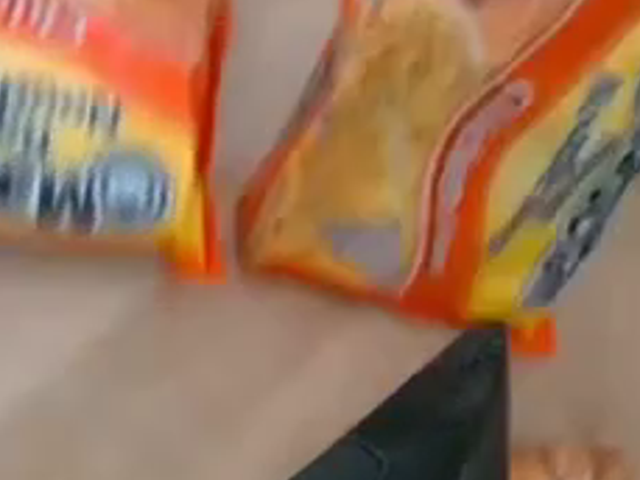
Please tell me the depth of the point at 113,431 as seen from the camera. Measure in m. The camera is 0.264 m from the point at 113,431.
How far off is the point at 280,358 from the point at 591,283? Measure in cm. 12.3 cm or so.
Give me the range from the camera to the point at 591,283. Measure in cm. Roughly 33.1 cm.
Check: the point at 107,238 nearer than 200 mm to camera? No
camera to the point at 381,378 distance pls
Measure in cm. Somewhere near 29.2 cm.
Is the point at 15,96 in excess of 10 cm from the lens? Yes
